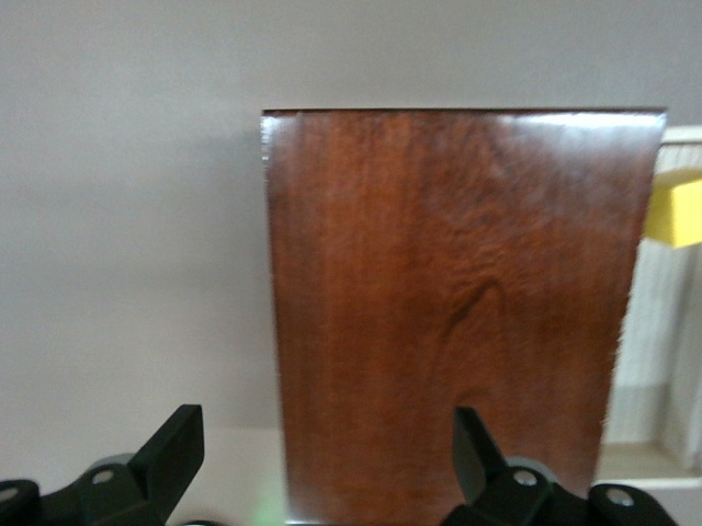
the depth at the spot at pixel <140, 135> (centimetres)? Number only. 49.0
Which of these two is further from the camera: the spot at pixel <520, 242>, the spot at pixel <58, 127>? spot at pixel <58, 127>
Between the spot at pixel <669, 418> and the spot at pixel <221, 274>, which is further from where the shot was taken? spot at pixel <221, 274>
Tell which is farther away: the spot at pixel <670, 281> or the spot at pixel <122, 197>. spot at pixel <122, 197>
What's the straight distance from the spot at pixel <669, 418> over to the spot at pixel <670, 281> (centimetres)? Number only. 14.0
